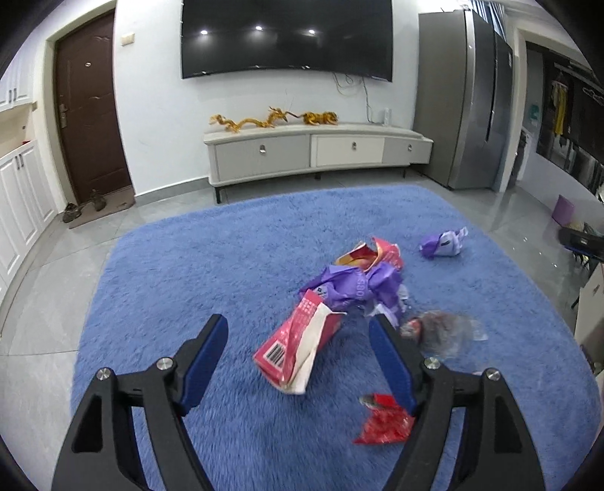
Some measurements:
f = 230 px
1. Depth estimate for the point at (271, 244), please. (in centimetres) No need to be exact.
about 27 centimetres
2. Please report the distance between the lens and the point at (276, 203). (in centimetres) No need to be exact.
about 35 centimetres
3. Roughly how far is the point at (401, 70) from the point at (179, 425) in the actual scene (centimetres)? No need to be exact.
about 234 centimetres
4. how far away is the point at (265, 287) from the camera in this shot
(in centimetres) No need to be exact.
about 22 centimetres
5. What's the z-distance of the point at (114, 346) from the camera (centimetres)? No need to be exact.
about 16 centimetres
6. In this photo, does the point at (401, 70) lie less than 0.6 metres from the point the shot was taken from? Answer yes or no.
no
